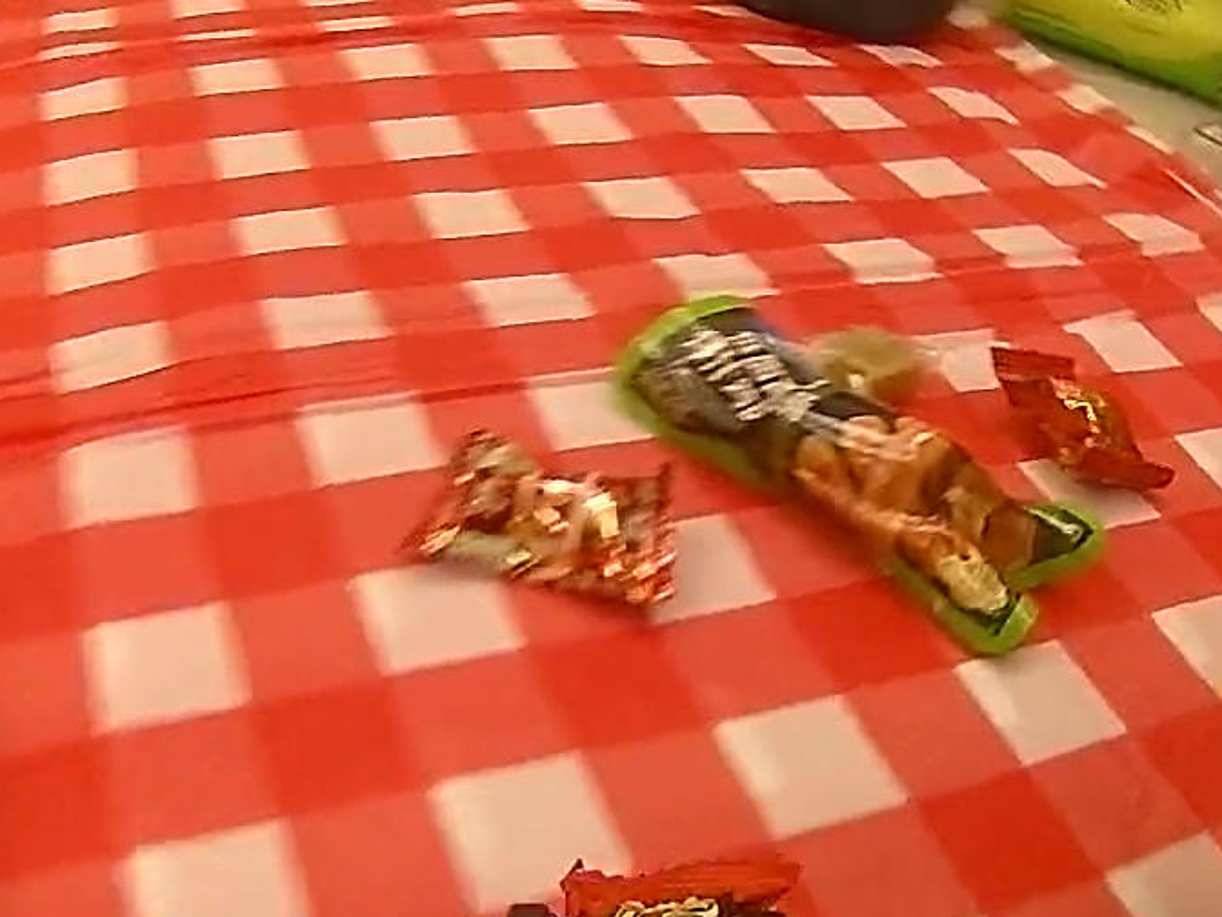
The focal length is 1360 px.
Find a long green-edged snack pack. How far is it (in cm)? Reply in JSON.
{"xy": [861, 479], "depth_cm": 28.7}
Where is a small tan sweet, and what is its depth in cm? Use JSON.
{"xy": [866, 353], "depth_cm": 33.6}
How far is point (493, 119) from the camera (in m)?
0.440
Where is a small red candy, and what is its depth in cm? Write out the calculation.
Position in the image: (1073, 419)
Opposite edges: (992, 351), (1141, 495)
Span in the image = √((1141 - 992)² + (495 - 351)²) = 207 px
Real span ≈ 5.2 cm
Depth = focal length × real span / span in the image = 1360 × 5.2 / 207 = 34.2 cm
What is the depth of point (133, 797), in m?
0.226
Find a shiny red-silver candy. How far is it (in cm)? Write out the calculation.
Position in the image: (546, 523)
Opposite edges: (444, 495), (671, 546)
Span in the image = √((671 - 444)² + (546 - 495)²) = 233 px
Real span ≈ 4.8 cm
Depth = focal length × real span / span in the image = 1360 × 4.8 / 233 = 28.0 cm
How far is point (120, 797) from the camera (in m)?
0.225
